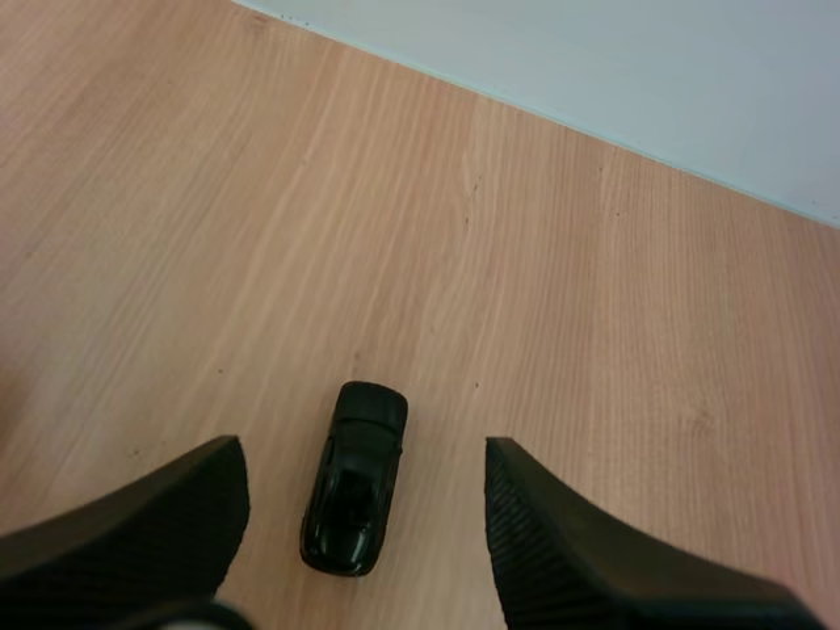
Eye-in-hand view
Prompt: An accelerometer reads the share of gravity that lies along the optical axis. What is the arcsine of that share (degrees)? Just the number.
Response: 60

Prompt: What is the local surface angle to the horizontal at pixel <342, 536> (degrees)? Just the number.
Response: 6

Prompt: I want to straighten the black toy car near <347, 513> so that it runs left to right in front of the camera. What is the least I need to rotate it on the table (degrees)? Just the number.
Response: 79

